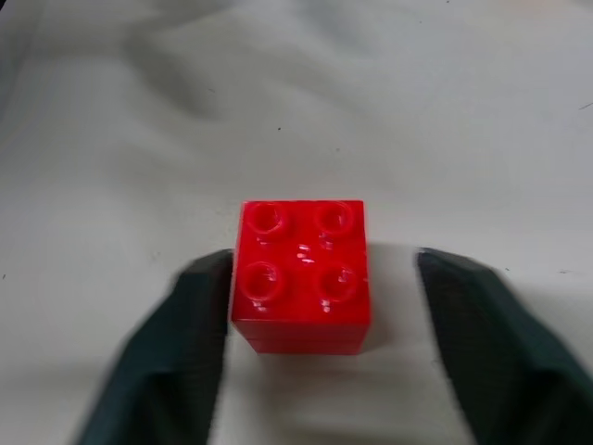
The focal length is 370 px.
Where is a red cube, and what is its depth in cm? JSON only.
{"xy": [301, 301], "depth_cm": 8.5}
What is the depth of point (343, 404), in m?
0.102
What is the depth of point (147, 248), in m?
0.129
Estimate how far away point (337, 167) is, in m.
0.146
